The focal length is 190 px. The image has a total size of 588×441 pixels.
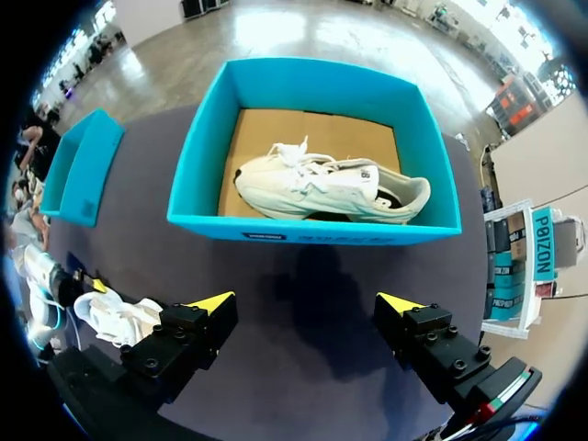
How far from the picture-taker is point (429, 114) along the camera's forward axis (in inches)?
9.67

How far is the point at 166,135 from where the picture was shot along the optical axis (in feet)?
1.117

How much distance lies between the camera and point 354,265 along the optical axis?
1.062ft

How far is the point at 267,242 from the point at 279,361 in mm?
217

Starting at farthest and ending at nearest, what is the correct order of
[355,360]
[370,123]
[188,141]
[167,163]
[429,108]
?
[370,123]
[167,163]
[355,360]
[429,108]
[188,141]

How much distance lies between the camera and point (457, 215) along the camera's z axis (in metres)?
0.211

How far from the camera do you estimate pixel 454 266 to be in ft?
1.123

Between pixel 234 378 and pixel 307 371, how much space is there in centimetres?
14.0

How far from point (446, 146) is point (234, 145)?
21.59 inches

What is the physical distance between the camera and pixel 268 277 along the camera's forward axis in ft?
1.008

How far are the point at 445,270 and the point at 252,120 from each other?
0.526 metres

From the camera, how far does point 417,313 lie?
0.071 m

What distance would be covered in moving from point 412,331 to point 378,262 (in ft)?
0.912

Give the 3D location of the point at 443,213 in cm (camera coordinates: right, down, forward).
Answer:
(20.7, -1.8, 24.1)

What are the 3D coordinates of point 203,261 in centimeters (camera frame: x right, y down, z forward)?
(-18.1, 6.2, 30.1)

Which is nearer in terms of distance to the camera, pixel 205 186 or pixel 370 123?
pixel 205 186

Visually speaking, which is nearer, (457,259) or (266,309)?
(266,309)

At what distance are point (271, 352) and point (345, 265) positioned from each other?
20.3cm

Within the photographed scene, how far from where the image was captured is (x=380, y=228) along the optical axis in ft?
0.635

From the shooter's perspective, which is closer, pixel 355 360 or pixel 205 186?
pixel 205 186

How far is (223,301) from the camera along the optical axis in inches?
3.59

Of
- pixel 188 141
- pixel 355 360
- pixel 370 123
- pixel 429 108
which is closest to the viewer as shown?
pixel 188 141

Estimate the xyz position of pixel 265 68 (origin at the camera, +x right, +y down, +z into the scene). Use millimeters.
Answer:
(-74, -283, 257)
